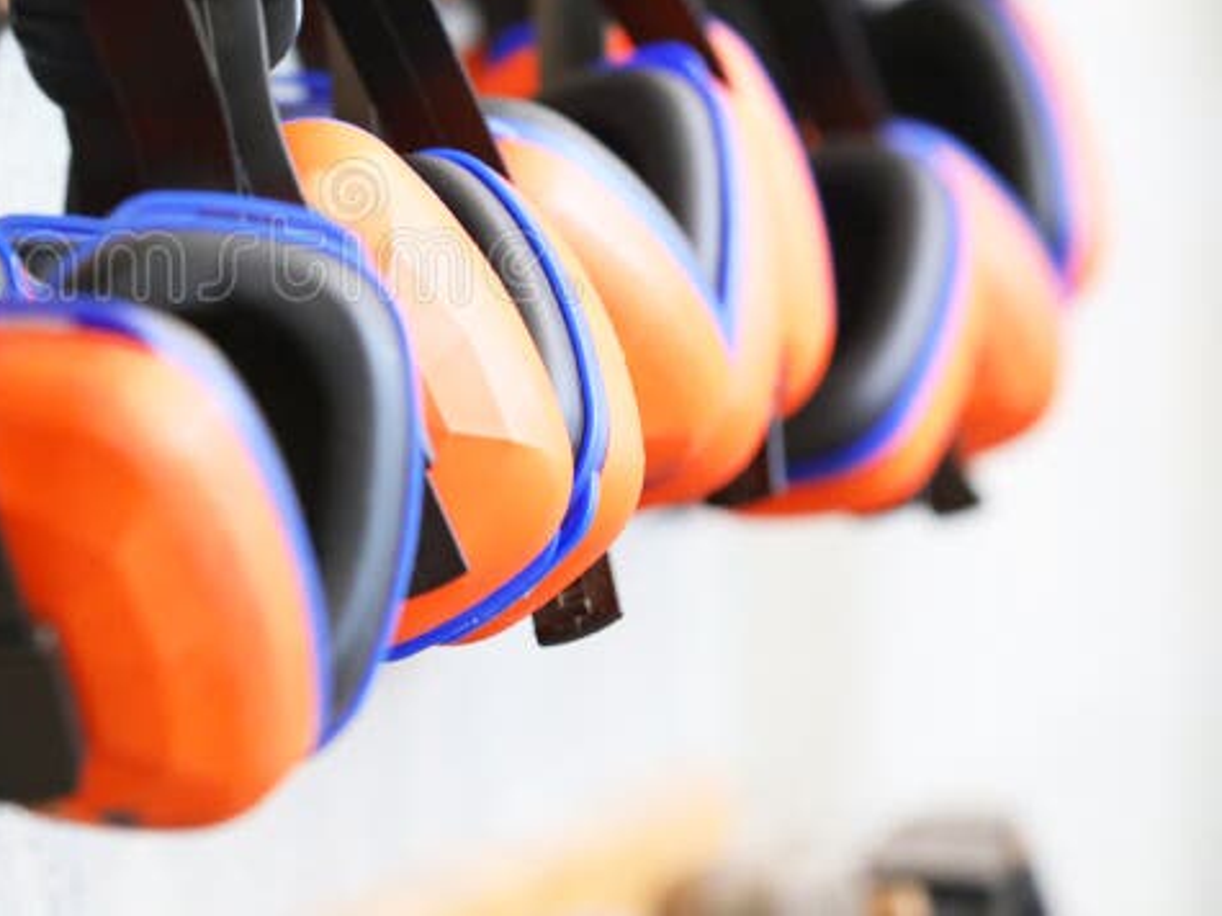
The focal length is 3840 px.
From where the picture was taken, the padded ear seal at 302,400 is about 27.4 inches away.
